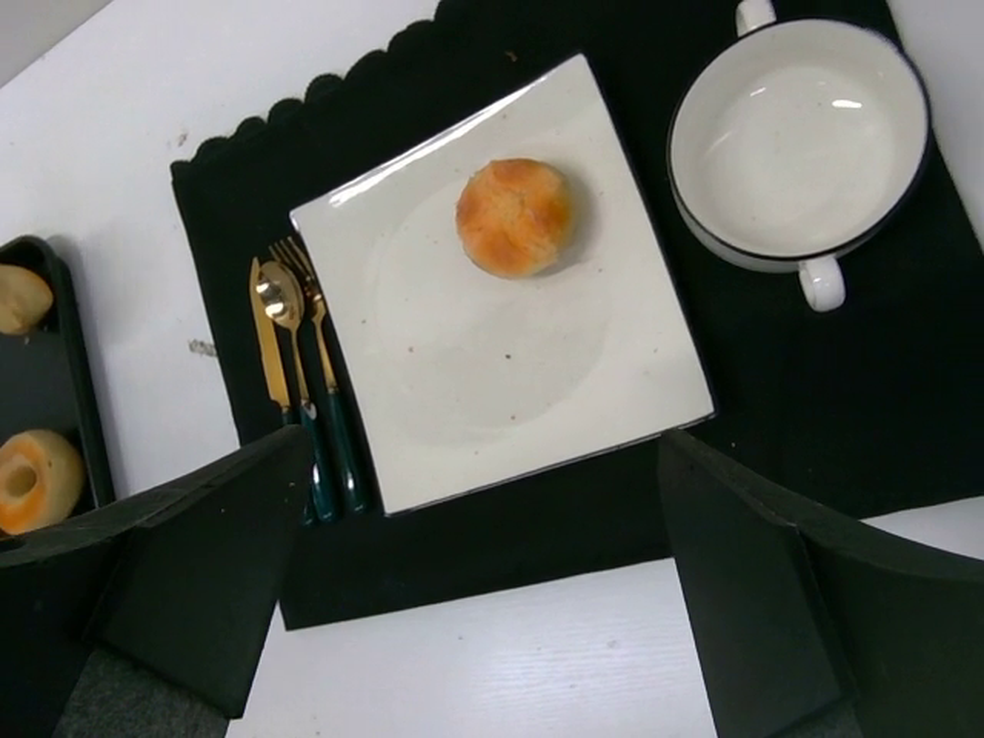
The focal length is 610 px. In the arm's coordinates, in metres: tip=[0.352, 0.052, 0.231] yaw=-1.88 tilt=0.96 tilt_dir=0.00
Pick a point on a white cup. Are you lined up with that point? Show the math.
White cup: at (801, 129)
Where the gripper would land if it went straight down: (639, 407)
Gap right in the picture: about 0.080 m
Gap up in the picture: about 0.139 m
Picture right, in the arm's axes = (cos(yaw), sin(yaw)) = (cos(-1.88), sin(-1.88)) = (-0.304, -0.953)
Picture up, in the arm's axes = (-sin(yaw), cos(yaw)) = (0.953, -0.304)
Move = gap right * picture right + gap up * picture up = 0.080 * (-0.304, -0.953) + 0.139 * (0.953, -0.304) = (0.108, -0.118) m
New position = tip + move = (0.352, 0.052) + (0.108, -0.118) = (0.460, -0.066) m
Distance to move = sqrt(0.108^2 + (-0.118)^2) = 0.160 m
Lined up (within 0.02 m)? 0.160 >= 0.02, so no
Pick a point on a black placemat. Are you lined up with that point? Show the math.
Black placemat: at (852, 403)
Where the gripper would land if it went straight down: (639, 407)
Gap right in the picture: about 0.103 m
Gap up in the picture: about 0.003 m
Picture right, in the arm's axes = (cos(yaw), sin(yaw)) = (cos(-1.88), sin(-1.88)) = (-0.304, -0.953)
Picture up, in the arm's axes = (-sin(yaw), cos(yaw)) = (0.953, -0.304)
Move = gap right * picture right + gap up * picture up = 0.103 * (-0.304, -0.953) + 0.003 * (0.953, -0.304) = (-0.028, -0.099) m
New position = tip + move = (0.352, 0.052) + (-0.028, -0.099) = (0.324, -0.047) m
Distance to move = sqrt((-0.028)^2 + (-0.099)^2) = 0.103 m
Lined up (within 0.02 m)? 0.103 >= 0.02, so no
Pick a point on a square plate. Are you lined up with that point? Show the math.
Square plate: at (489, 380)
Where the gripper would land if it went straight down: (639, 407)
Gap right in the picture: about -0.091 m
Gap up in the picture: about 0.014 m
Picture right, in the arm's axes = (cos(yaw), sin(yaw)) = (cos(-1.88), sin(-1.88)) = (-0.304, -0.953)
Picture up, in the arm's axes = (-sin(yaw), cos(yaw)) = (0.953, -0.304)
Move = gap right * picture right + gap up * picture up = -0.091 * (-0.304, -0.953) + 0.014 * (0.953, -0.304) = (0.041, 0.082) m
New position = tip + move = (0.352, 0.052) + (0.041, 0.082) = (0.393, 0.134) m
Distance to move = sqrt(0.041^2 + 0.082^2) = 0.092 m
Lined up (within 0.02 m)? 0.092 >= 0.02, so no
